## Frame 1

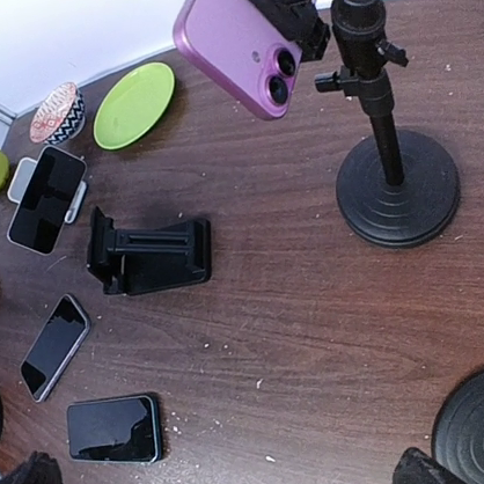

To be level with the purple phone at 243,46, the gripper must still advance 119 mm.
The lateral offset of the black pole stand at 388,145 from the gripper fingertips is 117 mm right.
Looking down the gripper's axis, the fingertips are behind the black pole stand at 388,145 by 205 mm.
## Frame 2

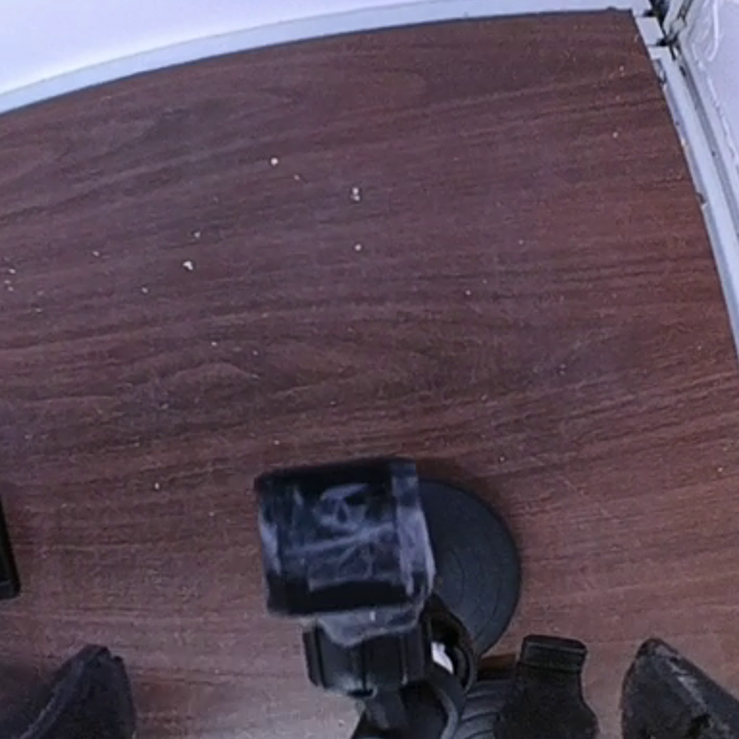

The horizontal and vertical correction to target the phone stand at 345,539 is 5 mm left and 17 mm up.
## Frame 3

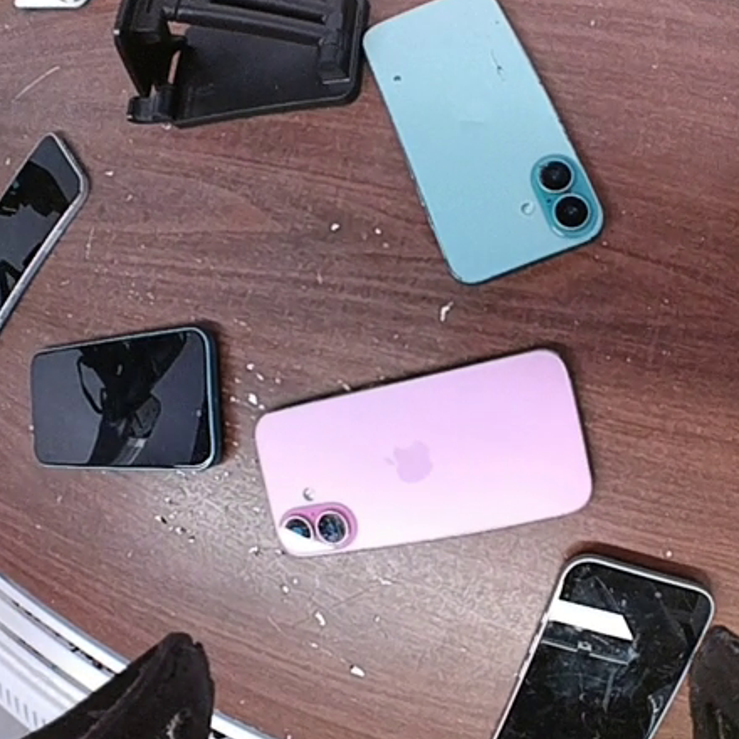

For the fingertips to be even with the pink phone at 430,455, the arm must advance 144 mm.
